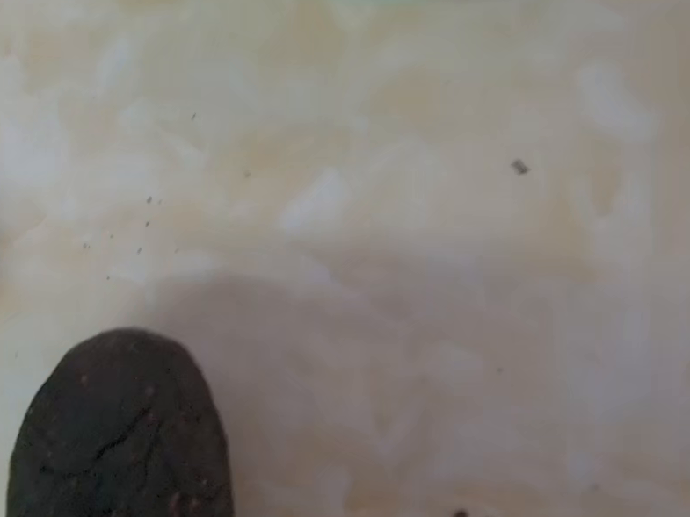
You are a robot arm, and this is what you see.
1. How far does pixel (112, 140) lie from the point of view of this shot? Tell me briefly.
Close to 18.1 cm.
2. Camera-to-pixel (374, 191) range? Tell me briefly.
Close to 18.1 cm.
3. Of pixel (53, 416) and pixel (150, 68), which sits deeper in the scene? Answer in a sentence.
The farther one is pixel (150, 68).
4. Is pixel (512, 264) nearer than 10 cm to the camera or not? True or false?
false
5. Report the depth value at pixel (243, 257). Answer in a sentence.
It's roughly 17.6 cm from the lens.
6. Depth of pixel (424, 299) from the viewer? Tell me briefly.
Estimated at 17.6 cm.
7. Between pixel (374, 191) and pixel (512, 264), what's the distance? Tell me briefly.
Roughly 4.1 cm in a straight line.
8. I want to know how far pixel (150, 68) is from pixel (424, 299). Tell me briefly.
Around 11.0 cm.
